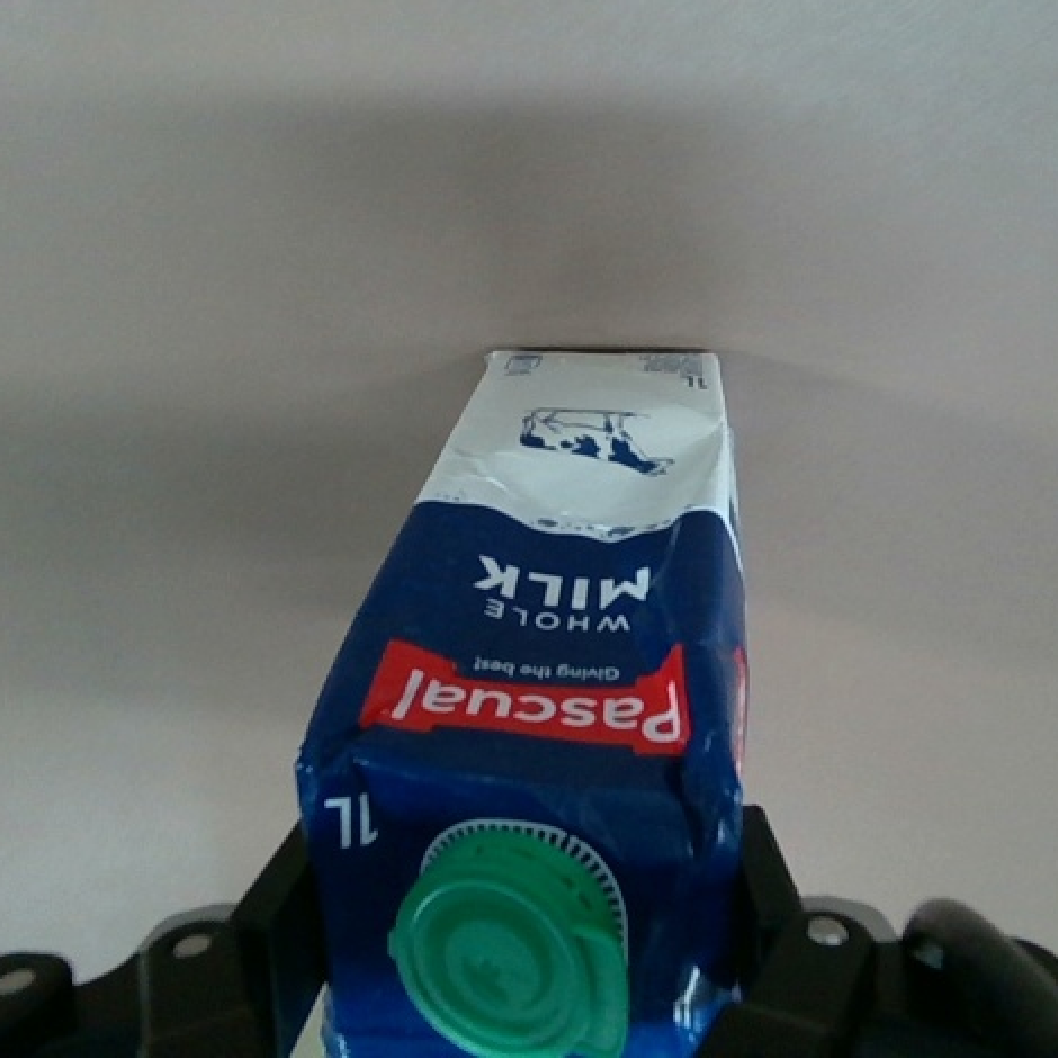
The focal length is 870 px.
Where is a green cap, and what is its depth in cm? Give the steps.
Position in the image: (507, 955)
Edges: (390, 942), (620, 942)
Size in pixels = 620 - 390 = 230 px
Physical size: about 2.9 cm
Distance from the camera = focal length * physical size / size in pixels = 870 * 2.9 / 230 = 11.0 cm
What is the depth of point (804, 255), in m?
0.270
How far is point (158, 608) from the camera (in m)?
0.352
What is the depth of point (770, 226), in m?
0.266
